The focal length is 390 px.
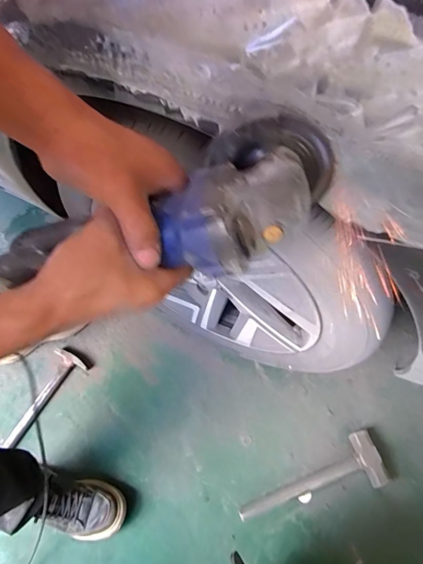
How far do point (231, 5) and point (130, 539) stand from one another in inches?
36.01

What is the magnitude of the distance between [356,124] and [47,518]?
867 mm

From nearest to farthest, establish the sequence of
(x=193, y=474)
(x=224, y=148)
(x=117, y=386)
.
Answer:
(x=224, y=148) < (x=193, y=474) < (x=117, y=386)

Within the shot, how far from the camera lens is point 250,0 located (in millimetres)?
257

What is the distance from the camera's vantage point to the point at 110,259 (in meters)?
0.283

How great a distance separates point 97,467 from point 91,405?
0.144 meters

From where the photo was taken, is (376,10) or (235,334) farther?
(235,334)

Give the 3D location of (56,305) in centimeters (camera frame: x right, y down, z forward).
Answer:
(-10.7, 1.6, 26.8)

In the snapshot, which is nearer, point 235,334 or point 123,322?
point 235,334

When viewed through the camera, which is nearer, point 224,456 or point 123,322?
point 224,456

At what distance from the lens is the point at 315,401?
0.903 metres

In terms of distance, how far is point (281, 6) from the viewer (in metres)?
0.251

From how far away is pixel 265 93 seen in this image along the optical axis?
295 mm

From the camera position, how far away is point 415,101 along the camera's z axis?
0.255 m

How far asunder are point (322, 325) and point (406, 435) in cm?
44.8

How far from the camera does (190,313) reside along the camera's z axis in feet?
3.016

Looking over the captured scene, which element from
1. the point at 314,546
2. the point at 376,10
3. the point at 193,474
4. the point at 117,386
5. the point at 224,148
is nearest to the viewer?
the point at 376,10

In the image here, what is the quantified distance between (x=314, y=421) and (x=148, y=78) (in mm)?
788

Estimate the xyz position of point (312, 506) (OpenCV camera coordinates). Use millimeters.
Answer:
(207, 460, 796)

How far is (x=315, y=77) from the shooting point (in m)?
0.271

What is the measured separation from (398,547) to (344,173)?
0.756m

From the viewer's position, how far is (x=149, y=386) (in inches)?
37.37

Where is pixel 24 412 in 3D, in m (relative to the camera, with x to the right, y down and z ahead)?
(-0.456, 0.318, 0.948)
